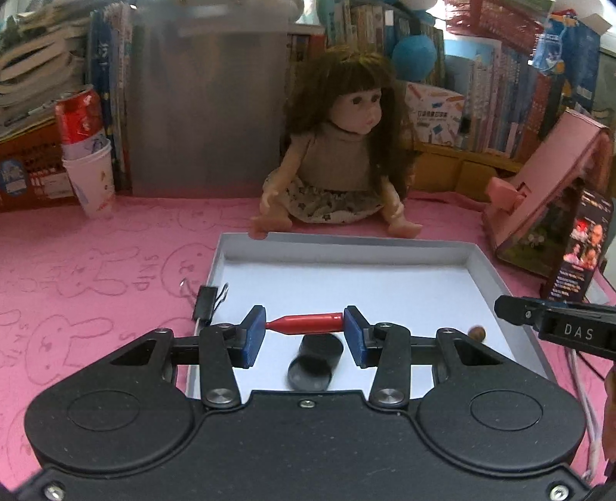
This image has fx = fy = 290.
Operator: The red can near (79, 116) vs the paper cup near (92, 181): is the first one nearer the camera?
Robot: Yes
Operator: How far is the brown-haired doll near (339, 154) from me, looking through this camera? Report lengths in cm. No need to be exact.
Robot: 34
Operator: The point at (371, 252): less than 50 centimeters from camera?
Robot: Yes
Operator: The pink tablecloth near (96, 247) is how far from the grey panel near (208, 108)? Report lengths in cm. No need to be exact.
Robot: 24
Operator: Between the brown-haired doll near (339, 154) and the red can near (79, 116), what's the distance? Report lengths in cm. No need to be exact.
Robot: 33
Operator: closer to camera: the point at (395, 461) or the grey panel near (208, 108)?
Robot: point at (395, 461)
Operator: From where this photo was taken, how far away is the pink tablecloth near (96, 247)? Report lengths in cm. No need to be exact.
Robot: 28
